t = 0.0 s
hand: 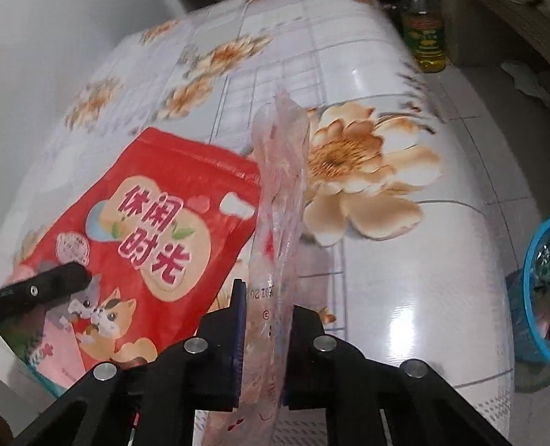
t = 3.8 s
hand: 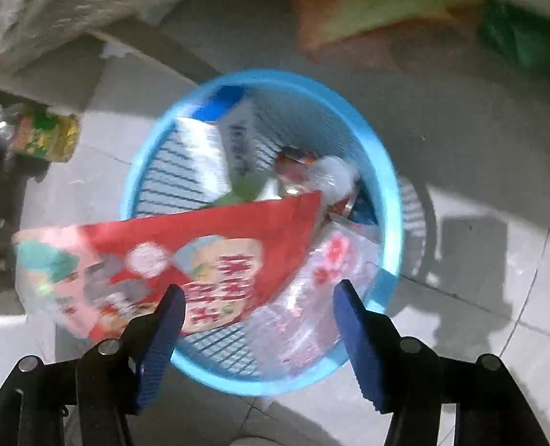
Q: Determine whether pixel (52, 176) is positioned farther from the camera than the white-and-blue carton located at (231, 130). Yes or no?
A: Yes.
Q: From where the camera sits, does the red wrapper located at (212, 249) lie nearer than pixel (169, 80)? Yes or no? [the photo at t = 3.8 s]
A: Yes.
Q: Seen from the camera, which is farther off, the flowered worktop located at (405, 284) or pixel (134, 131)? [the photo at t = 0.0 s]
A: pixel (134, 131)
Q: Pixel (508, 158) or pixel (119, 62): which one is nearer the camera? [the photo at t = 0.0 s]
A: pixel (119, 62)
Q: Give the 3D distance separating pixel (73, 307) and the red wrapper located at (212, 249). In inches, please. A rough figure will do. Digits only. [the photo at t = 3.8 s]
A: 4
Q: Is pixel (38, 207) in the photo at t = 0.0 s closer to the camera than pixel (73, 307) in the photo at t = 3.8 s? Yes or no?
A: No.
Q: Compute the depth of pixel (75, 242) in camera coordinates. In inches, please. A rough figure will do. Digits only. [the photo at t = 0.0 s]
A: 7
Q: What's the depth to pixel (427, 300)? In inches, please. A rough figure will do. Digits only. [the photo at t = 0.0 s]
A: 5
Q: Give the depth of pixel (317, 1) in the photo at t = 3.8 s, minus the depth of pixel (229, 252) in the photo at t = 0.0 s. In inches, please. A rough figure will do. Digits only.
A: 4
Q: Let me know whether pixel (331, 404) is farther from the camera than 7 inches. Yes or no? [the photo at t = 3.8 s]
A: Yes.
